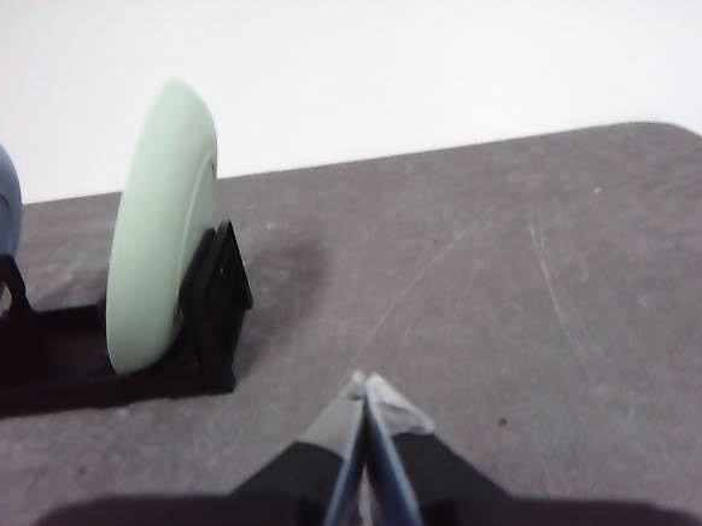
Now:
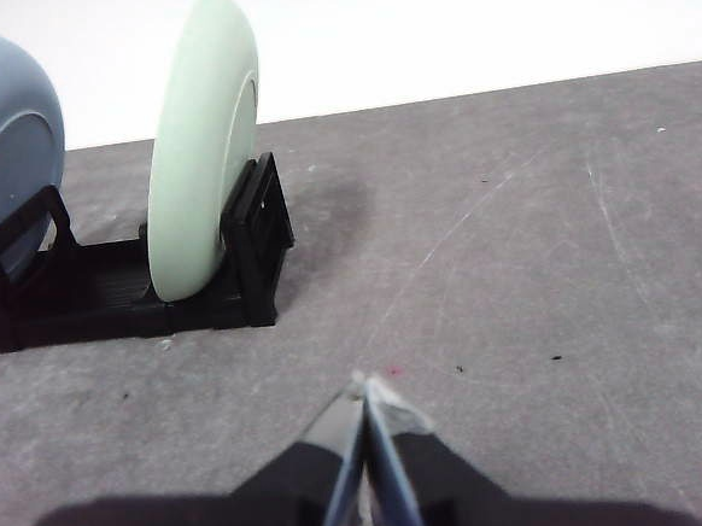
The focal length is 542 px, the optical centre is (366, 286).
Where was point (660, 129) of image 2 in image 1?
[596, 190]
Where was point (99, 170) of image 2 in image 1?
[55, 227]
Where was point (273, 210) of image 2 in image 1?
[231, 278]
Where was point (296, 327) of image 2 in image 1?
[254, 394]
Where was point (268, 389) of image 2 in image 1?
[226, 461]
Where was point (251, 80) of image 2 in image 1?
[210, 161]
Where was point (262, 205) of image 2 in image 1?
[220, 273]
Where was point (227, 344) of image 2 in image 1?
[185, 414]
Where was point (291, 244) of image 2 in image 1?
[249, 306]
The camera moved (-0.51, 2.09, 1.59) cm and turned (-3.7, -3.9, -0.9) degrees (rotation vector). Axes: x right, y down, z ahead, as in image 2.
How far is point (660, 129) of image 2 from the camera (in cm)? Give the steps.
Same point in image 1: (596, 190)
Lens distortion: small
Corrected for the turn = (596, 190) rotated by (3.7, 3.9, 0.9) degrees = (646, 154)
Parallax in y = 154 - 129 = 25 px
Pixels from centre = 154 - 286 = -132 px
Depth = (focal length · move down - pixels from centre · move ahead) / parallax = (542 · 2.09 - (-132) · 1.59) / 25 = (1132.78 - (-209.88)) / 25 = 1342.66 / 25 = 53.7 cm
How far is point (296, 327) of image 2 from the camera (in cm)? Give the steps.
Same point in image 1: (254, 394)
Lens distortion: small
Corrected for the turn = (254, 394) rotated by (3.7, 3.9, 0.9) degrees = (292, 356)
Parallax in y = 356 - 327 = 29 px
Pixels from centre = 356 - 286 = 70 px
Depth = (focal length · move down - pixels from centre · move ahead) / parallax = (542 · 2.09 - 70 · 1.59) / 29 = (1132.78 - 111.3) / 29 = 1021.48 / 29 = 35.2 cm
